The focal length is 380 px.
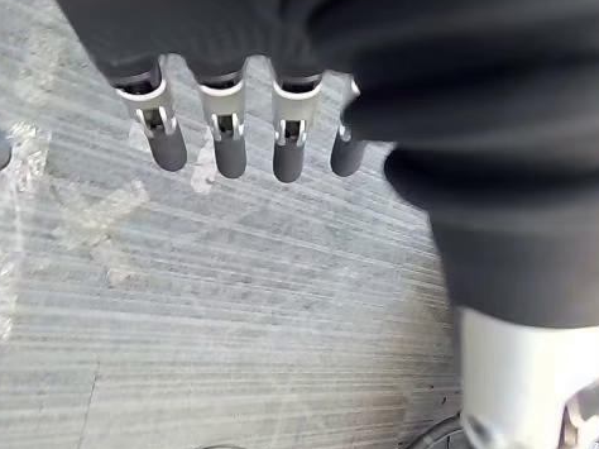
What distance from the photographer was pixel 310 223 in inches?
34.21

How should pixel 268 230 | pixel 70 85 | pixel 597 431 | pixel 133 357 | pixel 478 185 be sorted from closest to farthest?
1. pixel 478 185
2. pixel 597 431
3. pixel 70 85
4. pixel 133 357
5. pixel 268 230

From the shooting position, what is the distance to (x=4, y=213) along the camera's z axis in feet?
1.788

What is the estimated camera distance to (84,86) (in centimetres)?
57.1

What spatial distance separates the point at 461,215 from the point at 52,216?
0.659m

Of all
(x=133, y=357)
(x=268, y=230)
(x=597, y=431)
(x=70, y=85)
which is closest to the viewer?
(x=597, y=431)

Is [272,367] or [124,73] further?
[272,367]

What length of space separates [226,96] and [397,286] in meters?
1.022

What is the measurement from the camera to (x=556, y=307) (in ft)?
0.253

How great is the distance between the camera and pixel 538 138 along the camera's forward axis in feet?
0.204

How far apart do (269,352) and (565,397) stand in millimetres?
830

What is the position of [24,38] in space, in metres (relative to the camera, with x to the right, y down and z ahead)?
(-0.386, -0.261, 0.519)

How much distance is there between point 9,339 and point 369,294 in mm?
783

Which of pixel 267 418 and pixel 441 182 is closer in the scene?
pixel 441 182

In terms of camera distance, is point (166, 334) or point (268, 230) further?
point (268, 230)

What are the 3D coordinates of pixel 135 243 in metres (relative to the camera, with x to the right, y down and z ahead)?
(-0.286, 0.032, 0.659)

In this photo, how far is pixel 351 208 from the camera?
935 millimetres

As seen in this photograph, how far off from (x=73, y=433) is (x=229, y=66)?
2.546ft

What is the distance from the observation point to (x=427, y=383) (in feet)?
4.222

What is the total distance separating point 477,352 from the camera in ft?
0.312

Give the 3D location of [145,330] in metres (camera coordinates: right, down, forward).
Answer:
(-0.283, 0.194, 0.696)

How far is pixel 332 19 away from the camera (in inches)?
2.45

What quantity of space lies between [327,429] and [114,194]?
0.821m
